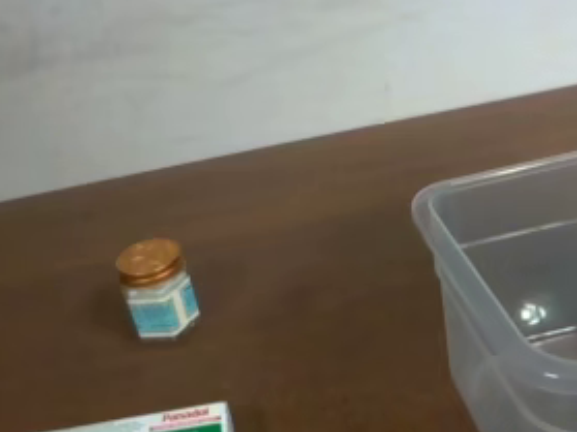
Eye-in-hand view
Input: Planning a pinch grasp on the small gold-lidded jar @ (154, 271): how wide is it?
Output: 3.9cm
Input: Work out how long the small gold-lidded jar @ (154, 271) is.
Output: 6.0cm
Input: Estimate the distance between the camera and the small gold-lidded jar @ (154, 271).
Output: 38.9cm
